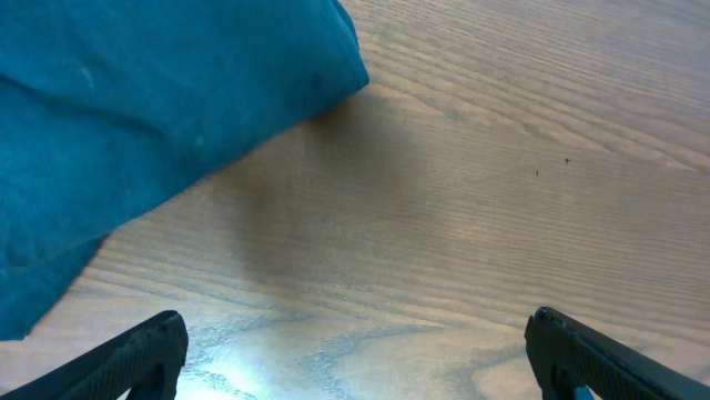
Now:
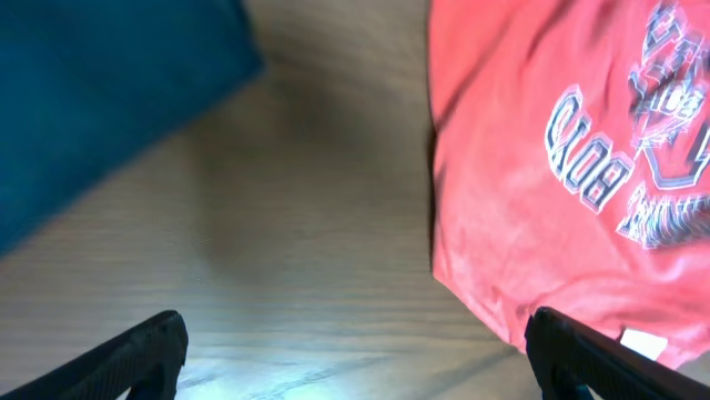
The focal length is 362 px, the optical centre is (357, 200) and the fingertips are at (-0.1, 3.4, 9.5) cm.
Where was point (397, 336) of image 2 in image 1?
[451, 312]
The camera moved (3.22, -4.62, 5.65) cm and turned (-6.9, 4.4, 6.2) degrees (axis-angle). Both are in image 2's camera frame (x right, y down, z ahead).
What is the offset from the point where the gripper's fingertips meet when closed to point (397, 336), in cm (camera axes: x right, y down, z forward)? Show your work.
Match in image 1: (451, 312)
Lens distortion: small
With the camera's turn undone = (451, 312) rotated by (6.9, -4.4, -6.2) degrees = (428, 256)
Parallax in y = 256 − 336 = -80 px
Pixels from centre = 256 − 200 = 56 px
Depth = (focal length × move down − pixels from centre × move ahead) / parallax = (362 × (-4.62) − 56 × 5.65) / (-80) = (-1672.44 − 316.4) / (-80) = -1988.84 / (-80) = 24.9 cm
Right of the camera = (x − centre x) × depth / focal length = (397 − 357) × 24.9 / 362 = 2.8 cm
Down from the camera = (y − centre y) × depth / focal length = (336 − 200) × 24.9 / 362 = 9.4 cm
From the fingertips = (right, down, depth) − fingertips = (2.8, 9.4, 24.9) − (-0.1, 3.4, 9.5) = (2.9, 6.0, 15.4) cm
Between the fingers? no
